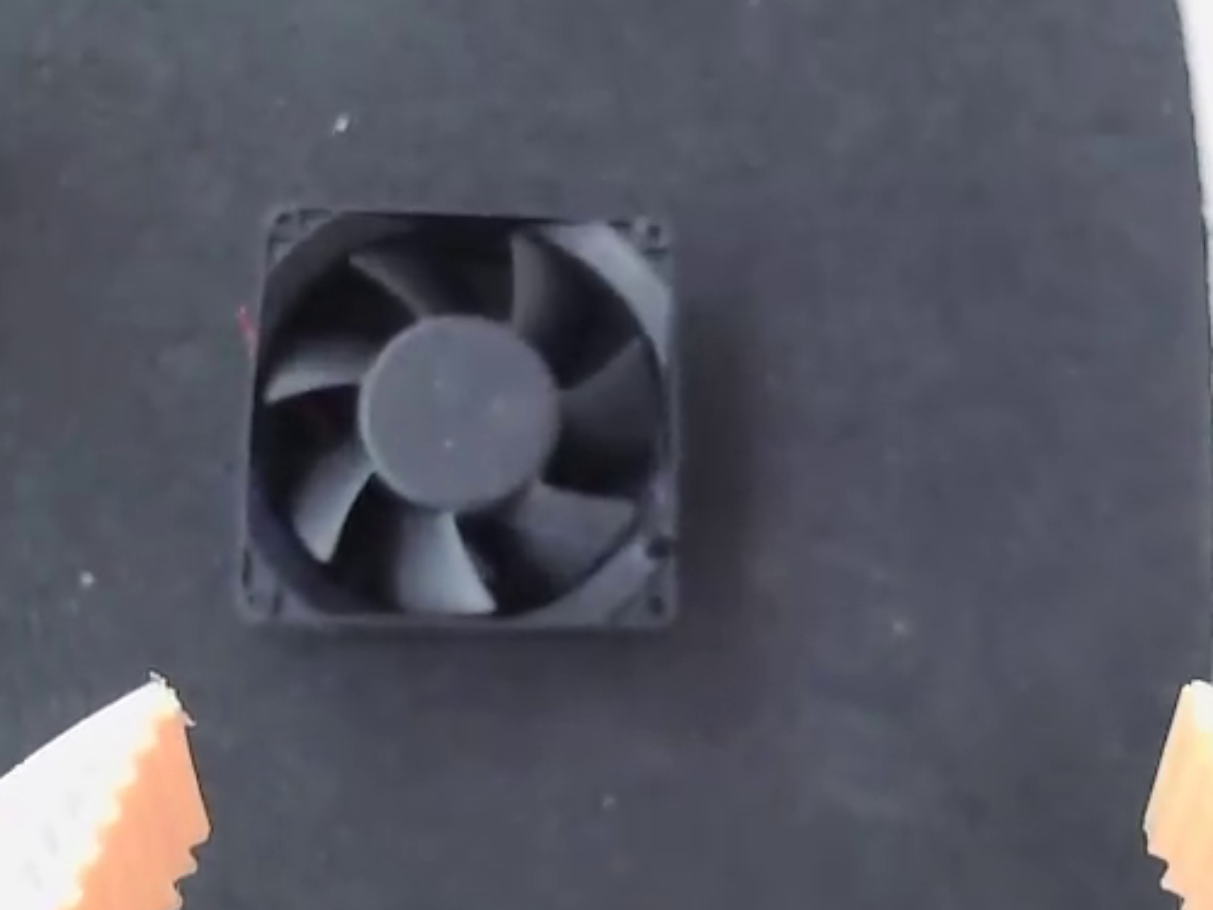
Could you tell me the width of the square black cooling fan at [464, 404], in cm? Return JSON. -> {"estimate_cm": 9.3}
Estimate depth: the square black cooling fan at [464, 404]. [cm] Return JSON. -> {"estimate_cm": 28.3}
